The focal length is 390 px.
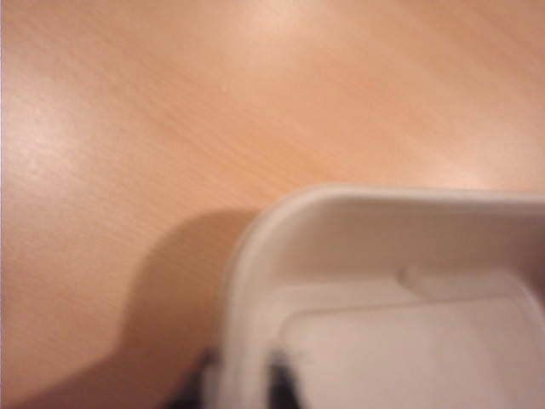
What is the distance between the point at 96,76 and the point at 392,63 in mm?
164

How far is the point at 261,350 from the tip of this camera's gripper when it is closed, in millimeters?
58

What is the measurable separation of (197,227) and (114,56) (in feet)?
0.289

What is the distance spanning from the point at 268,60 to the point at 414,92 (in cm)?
9.1

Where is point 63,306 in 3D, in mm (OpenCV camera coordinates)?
(-74, 35, 134)

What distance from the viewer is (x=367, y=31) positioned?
237 mm

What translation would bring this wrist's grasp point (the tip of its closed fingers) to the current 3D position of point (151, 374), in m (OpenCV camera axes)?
(-0.035, 0.021, 0.040)

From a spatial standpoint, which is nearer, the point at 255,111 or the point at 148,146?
the point at 148,146

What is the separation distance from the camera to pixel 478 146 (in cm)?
23.2

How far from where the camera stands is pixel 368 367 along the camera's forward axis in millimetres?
162

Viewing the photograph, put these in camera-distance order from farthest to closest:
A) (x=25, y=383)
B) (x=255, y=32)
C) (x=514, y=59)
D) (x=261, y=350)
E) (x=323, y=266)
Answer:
1. (x=514, y=59)
2. (x=255, y=32)
3. (x=323, y=266)
4. (x=261, y=350)
5. (x=25, y=383)

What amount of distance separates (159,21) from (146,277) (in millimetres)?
125

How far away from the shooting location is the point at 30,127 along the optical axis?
0.152 metres

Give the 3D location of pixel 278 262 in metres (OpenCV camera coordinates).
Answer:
(-0.001, 0.024, 0.162)

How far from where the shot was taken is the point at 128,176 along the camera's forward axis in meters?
0.157

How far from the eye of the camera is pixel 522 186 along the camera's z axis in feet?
0.755

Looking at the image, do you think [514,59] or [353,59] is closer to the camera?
[353,59]

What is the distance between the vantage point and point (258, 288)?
158mm

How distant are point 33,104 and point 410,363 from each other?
7.52 inches

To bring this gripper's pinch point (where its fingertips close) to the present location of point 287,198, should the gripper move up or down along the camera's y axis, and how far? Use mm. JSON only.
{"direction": "up", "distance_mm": 41}

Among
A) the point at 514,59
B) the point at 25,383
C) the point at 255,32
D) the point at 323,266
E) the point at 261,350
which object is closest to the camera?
the point at 25,383

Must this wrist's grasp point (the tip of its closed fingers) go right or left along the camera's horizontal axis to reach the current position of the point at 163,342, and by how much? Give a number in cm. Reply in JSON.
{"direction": "left", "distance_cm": 3.3}

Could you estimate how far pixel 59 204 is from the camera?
14.5cm

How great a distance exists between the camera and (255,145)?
0.598 ft

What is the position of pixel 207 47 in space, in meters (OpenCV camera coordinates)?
(-0.036, -0.079, 0.194)

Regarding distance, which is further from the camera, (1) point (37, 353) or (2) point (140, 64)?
(2) point (140, 64)

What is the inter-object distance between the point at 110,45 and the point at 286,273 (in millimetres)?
130
